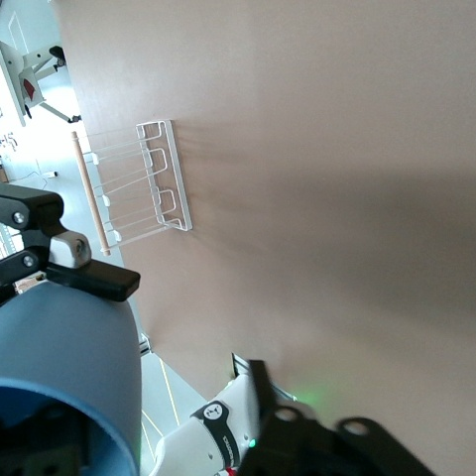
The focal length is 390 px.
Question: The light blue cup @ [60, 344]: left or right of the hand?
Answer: left

